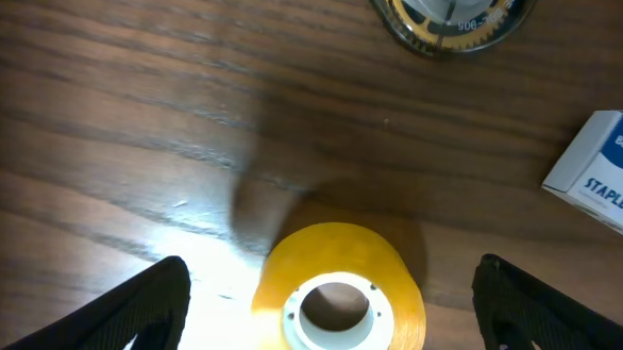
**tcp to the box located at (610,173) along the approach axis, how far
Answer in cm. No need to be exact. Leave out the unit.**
2

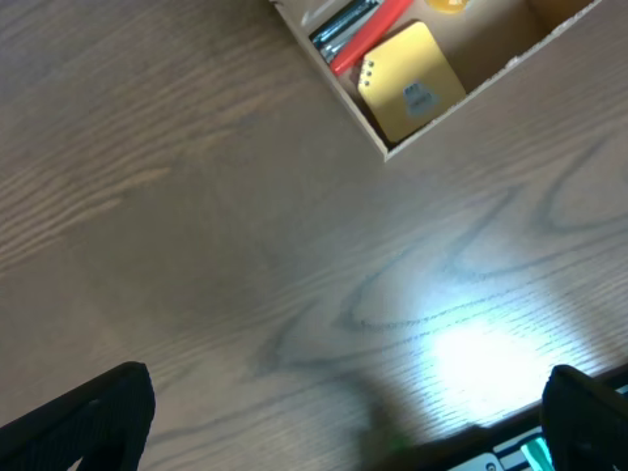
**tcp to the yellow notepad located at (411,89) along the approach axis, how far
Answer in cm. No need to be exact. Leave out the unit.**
32

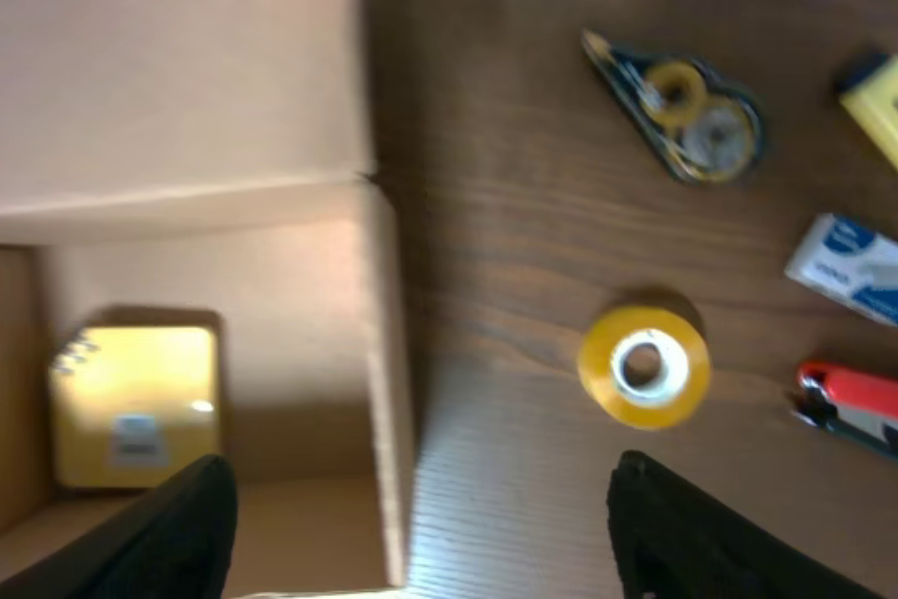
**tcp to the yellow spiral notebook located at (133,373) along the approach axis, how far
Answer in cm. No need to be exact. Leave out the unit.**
15

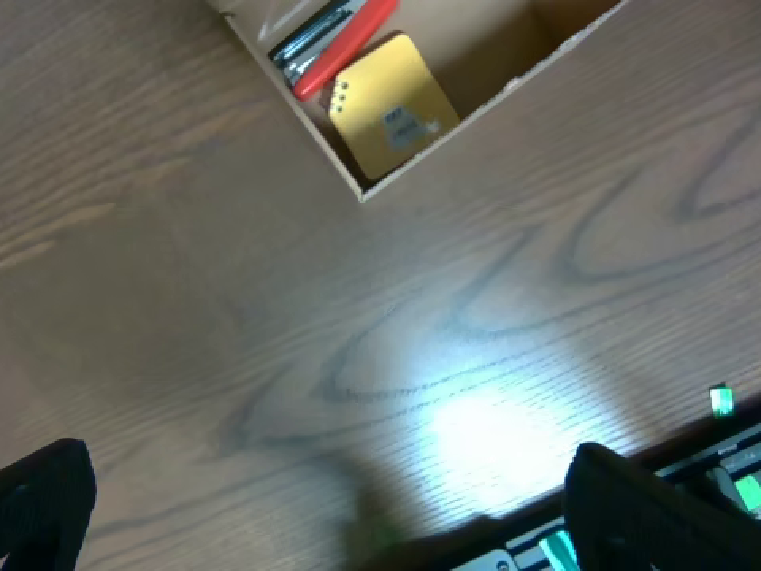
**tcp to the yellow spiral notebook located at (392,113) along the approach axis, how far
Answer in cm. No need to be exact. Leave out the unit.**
33

